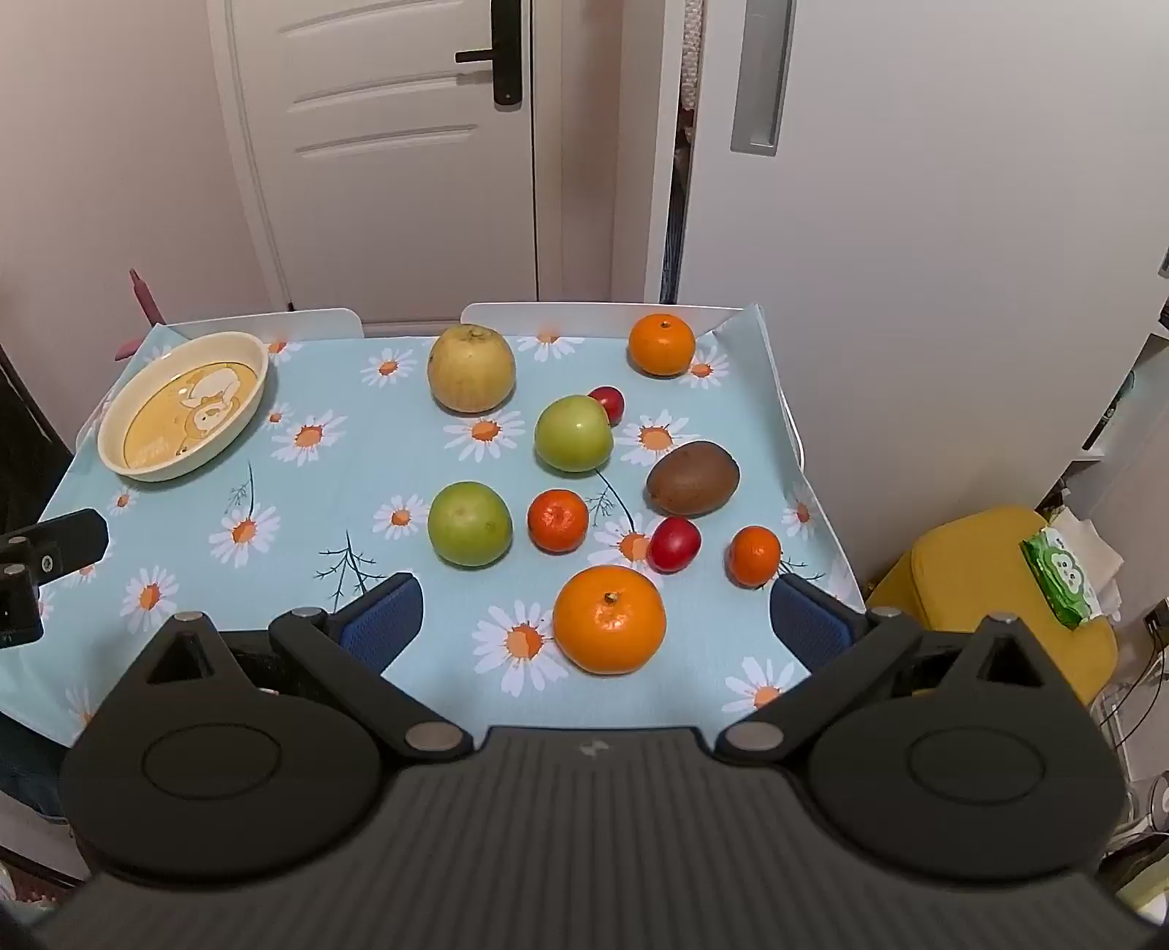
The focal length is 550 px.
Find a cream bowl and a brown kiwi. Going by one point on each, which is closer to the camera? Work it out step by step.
Cream bowl: pixel (184, 407), depth ≈ 43.8 cm
Brown kiwi: pixel (695, 479), depth ≈ 35.8 cm
Compare the depths: 35.8 < 43.8
Answer: brown kiwi
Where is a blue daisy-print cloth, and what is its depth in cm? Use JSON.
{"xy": [314, 506], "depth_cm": 37.2}
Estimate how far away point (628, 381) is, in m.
0.478
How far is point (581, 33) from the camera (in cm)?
96.0
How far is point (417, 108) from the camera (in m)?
1.076
